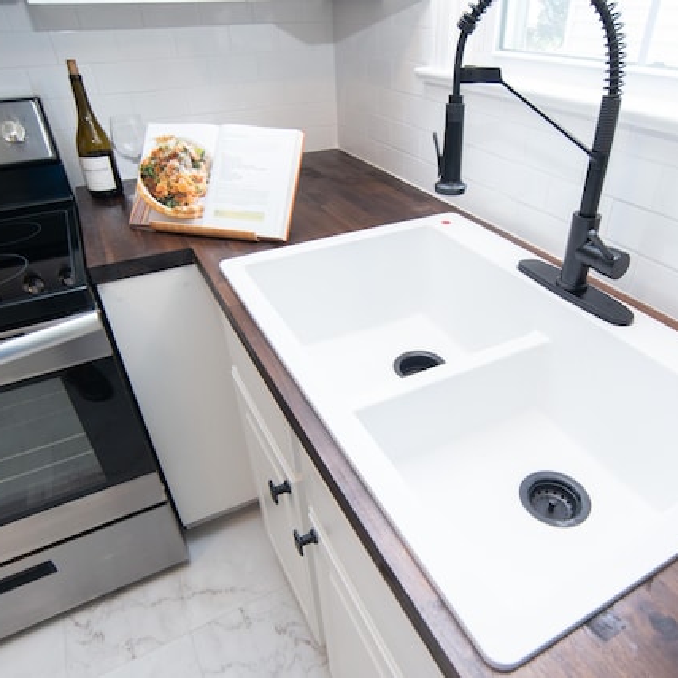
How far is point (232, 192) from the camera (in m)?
1.124
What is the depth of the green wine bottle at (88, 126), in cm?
131.3
